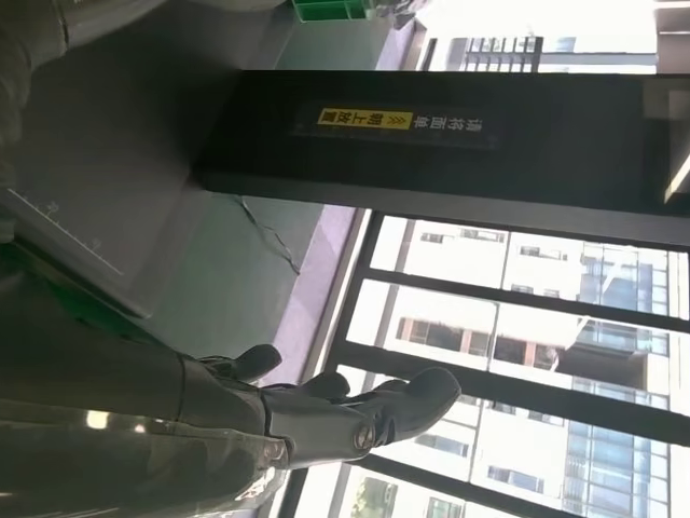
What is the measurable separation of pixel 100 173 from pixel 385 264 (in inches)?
113.07

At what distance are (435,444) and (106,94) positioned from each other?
2.531 meters

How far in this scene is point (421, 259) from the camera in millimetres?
3132

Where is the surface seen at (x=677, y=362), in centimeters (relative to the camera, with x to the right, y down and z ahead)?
(169.0, 52.5, 238.0)

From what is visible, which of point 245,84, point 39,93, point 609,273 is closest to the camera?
point 39,93

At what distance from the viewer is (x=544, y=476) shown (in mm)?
2295

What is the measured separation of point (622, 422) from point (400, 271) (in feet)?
4.879

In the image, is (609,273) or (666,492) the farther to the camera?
(609,273)

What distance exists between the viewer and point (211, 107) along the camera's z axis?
1.532ft

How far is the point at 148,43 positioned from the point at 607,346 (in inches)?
108.04

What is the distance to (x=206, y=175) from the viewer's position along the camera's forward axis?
0.454 metres

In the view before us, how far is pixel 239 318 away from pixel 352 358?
2.312 meters

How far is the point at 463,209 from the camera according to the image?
1.278ft

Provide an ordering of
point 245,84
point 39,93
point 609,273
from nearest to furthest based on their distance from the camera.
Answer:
point 39,93, point 245,84, point 609,273

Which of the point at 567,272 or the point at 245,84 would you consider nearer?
the point at 245,84

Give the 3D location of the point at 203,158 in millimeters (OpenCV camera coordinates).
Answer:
(-141, -100, 457)

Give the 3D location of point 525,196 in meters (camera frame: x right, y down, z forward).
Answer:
(0.138, -0.047, 0.360)

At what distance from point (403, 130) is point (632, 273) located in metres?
2.753

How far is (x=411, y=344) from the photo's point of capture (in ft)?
9.356

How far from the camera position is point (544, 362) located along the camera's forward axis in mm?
2590

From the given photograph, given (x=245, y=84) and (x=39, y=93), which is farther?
(x=245, y=84)

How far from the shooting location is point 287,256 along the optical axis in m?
0.757

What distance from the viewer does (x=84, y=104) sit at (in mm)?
328
